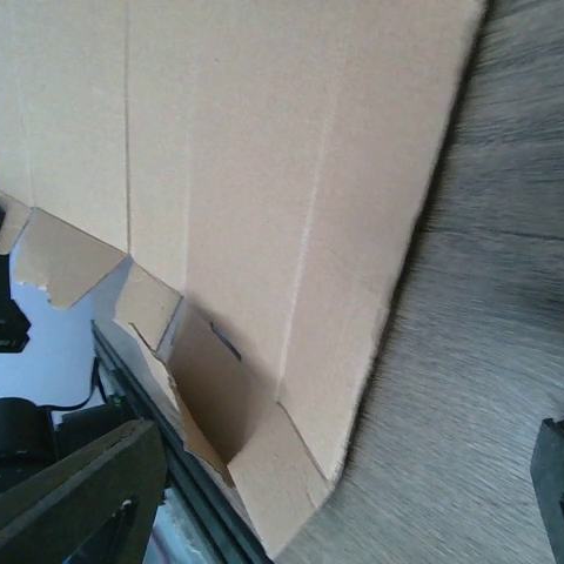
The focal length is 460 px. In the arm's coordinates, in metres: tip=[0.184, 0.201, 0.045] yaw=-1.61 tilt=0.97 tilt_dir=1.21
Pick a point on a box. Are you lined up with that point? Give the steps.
Box: at (243, 147)
Going straight down, the gripper lands at: (464, 404)
Gap right in the image ~ -0.107 m
Gap up in the image ~ 0.072 m
Image right, in the arm's axes = (cos(yaw), sin(yaw)) = (cos(-1.61), sin(-1.61)) = (-0.039, -0.999)
Image up, in the arm's axes = (-sin(yaw), cos(yaw)) = (0.999, -0.039)
Move = gap right * image right + gap up * image up = -0.107 * (-0.039, -0.999) + 0.072 * (0.999, -0.039) = (0.076, 0.104) m
Goal = tip + move = (0.184, 0.201) + (0.076, 0.104) = (0.260, 0.305) m
Length of the move = sqrt(0.076**2 + 0.104**2) = 0.129 m
Lined up (within 0.02 m)? 0.129 >= 0.02, so no
